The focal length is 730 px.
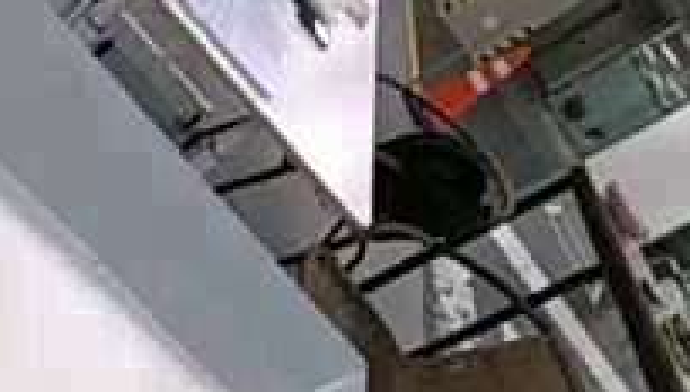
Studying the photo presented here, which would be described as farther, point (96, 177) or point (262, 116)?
point (262, 116)

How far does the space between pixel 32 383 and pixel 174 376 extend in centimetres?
9.2

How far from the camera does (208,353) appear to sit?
0.425 metres

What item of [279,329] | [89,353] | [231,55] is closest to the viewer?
[89,353]

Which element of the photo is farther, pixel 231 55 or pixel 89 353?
pixel 231 55

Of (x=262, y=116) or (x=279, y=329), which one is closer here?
(x=279, y=329)

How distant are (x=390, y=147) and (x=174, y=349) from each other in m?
1.302

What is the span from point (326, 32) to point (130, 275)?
106.7 centimetres

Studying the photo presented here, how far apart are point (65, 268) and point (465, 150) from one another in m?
1.300

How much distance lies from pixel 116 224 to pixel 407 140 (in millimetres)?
1313

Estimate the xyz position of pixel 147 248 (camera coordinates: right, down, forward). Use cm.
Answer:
(-10.7, 2.8, 39.4)

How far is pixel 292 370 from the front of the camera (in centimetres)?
42.9

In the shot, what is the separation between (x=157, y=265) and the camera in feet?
1.310

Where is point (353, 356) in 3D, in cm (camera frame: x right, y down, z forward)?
(0.5, 9.2, 42.3)

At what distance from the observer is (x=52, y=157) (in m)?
0.368

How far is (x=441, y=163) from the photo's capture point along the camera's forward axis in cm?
164.3

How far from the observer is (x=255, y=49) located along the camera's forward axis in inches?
41.70

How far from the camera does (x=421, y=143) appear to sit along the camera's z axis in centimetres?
165.2

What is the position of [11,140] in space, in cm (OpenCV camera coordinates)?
(-16.7, -2.8, 36.2)

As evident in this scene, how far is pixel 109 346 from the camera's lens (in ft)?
1.243

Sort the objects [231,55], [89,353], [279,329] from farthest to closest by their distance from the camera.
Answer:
[231,55]
[279,329]
[89,353]

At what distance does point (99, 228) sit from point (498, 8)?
7.044 meters

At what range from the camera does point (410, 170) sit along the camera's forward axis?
5.474ft
